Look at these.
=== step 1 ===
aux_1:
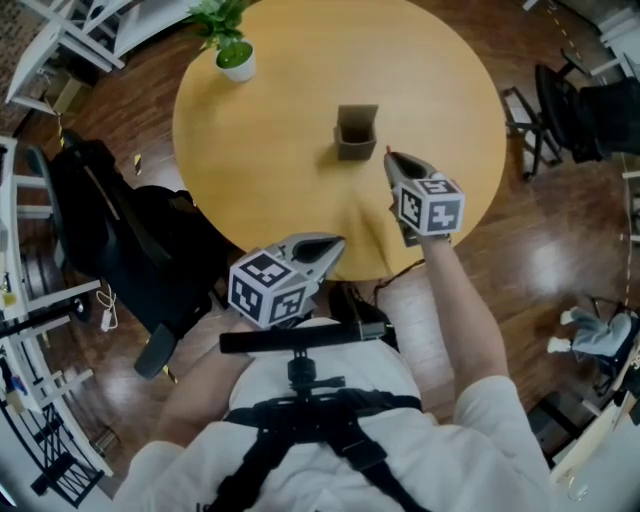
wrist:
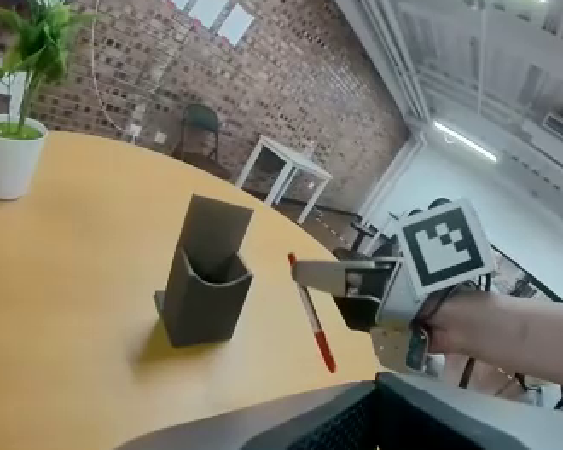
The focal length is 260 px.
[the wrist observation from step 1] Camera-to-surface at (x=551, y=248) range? Around 266 cm
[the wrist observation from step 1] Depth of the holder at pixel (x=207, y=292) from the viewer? Around 29 cm
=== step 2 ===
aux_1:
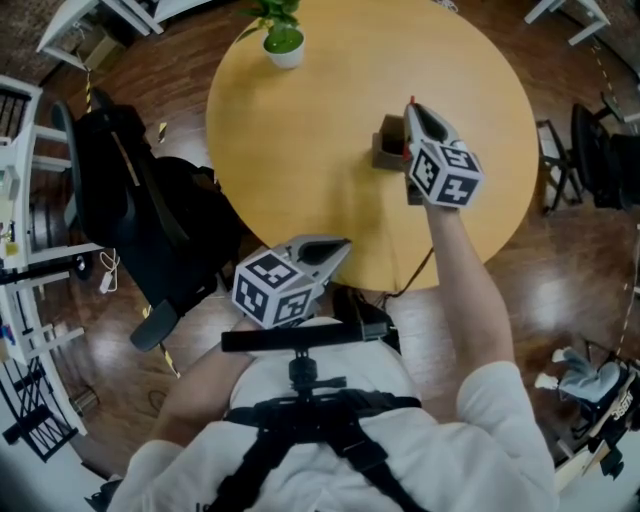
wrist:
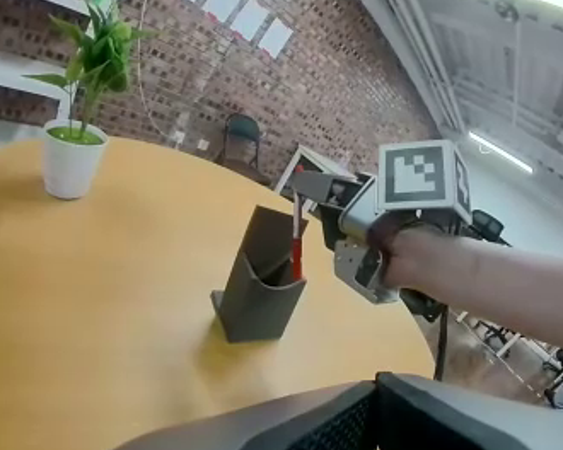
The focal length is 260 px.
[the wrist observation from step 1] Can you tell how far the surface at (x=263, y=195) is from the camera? Around 344 cm
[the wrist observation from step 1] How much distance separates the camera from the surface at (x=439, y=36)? Around 226 cm
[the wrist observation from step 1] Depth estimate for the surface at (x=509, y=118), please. Around 227 cm
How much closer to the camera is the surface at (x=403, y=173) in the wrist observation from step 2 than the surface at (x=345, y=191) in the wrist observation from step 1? 451 cm
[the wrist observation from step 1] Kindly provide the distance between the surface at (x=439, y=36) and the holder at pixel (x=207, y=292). Around 348 cm
